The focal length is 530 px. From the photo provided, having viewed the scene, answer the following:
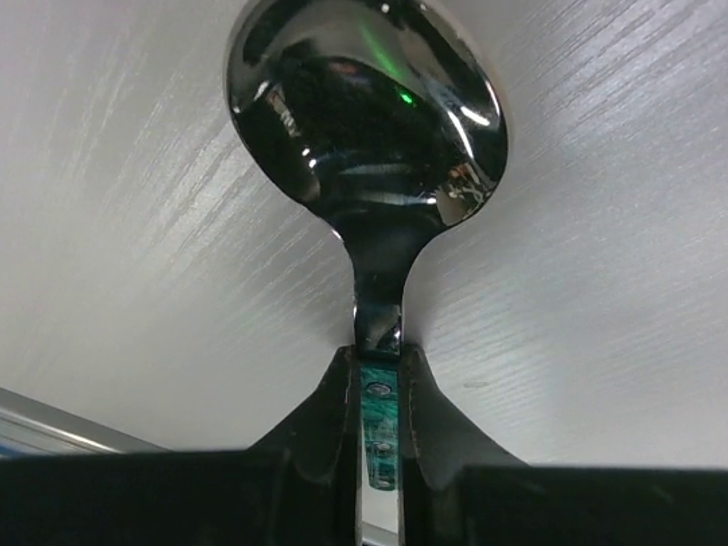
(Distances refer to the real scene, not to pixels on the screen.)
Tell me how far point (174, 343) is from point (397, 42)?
12.1cm

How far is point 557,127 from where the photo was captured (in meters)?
0.09

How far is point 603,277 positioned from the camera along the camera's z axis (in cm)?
11.0

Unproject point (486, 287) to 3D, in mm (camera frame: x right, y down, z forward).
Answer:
(28, 3, 119)

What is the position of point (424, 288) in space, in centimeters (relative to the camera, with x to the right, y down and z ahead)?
(1.4, 0.4, 12.2)

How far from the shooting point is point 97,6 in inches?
3.23

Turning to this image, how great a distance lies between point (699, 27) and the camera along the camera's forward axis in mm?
70

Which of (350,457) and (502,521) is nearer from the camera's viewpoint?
(502,521)

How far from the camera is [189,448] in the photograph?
0.24 meters

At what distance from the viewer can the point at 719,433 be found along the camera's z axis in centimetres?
15.3

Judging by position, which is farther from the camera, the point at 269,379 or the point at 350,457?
the point at 269,379

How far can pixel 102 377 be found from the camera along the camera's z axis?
19.0 centimetres

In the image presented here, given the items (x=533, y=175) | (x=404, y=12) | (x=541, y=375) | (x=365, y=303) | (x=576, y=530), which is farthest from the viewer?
(x=541, y=375)

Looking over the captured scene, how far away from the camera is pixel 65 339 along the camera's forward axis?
0.17m

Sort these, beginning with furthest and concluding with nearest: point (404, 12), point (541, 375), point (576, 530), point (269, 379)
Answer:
1. point (269, 379)
2. point (541, 375)
3. point (404, 12)
4. point (576, 530)

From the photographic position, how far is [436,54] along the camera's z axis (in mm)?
76

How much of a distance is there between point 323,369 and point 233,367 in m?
0.03

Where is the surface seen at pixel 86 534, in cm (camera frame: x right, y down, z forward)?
(-1.6, 1.6, 3.1)

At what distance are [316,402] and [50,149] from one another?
7.4cm

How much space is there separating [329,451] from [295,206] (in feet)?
0.17

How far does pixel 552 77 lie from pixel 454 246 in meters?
0.04

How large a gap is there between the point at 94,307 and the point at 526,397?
12.9cm

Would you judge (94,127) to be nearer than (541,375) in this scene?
Yes
